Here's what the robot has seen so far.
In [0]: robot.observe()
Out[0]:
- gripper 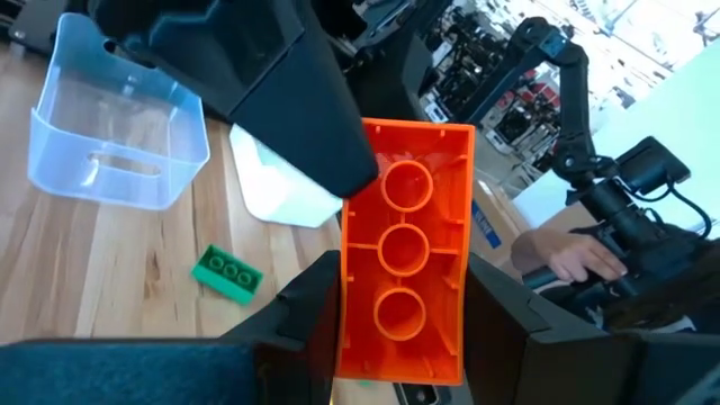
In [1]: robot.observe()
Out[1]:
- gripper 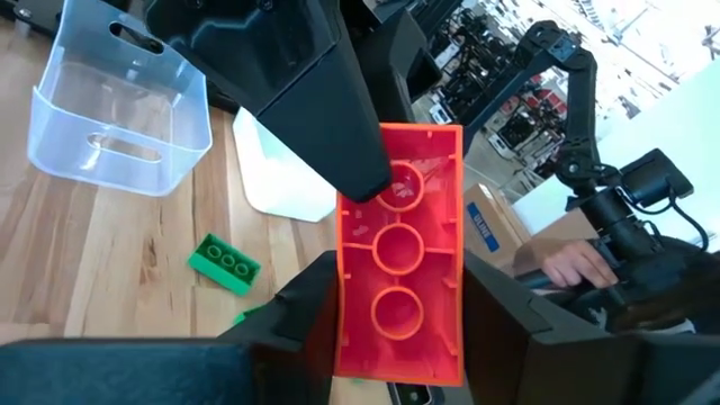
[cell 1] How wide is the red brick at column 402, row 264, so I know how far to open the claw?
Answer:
3.2 cm.
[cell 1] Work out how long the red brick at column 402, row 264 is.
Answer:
6.7 cm.
